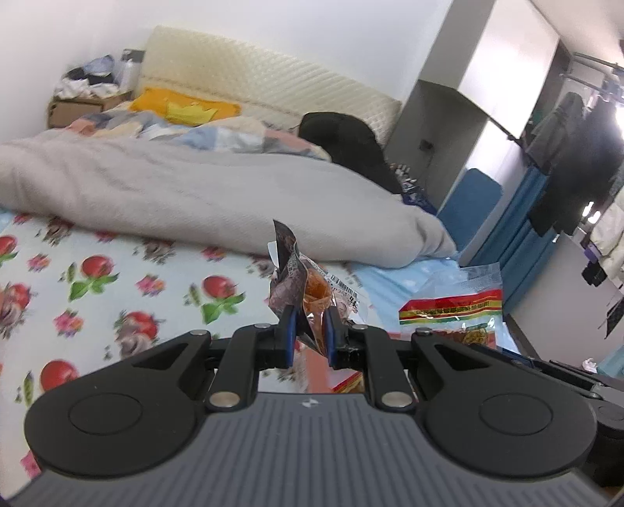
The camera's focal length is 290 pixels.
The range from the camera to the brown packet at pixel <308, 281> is 15.5 cm.
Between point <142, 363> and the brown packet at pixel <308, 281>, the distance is 9.8 cm.
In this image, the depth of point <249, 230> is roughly 64.5 cm.
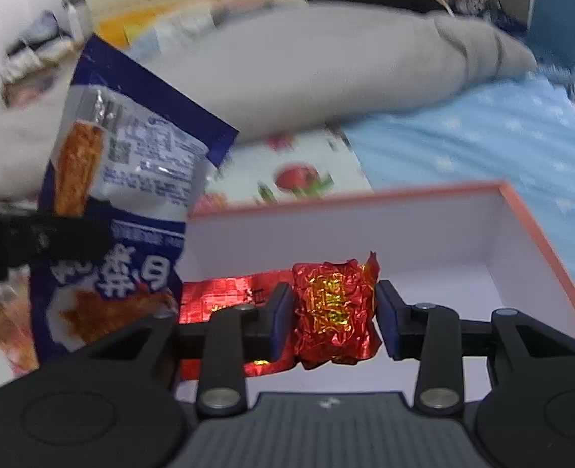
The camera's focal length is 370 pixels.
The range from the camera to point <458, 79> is 66.6 cm.
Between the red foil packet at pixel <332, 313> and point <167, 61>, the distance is 87.0 cm.
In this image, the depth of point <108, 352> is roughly 7.6 cm.
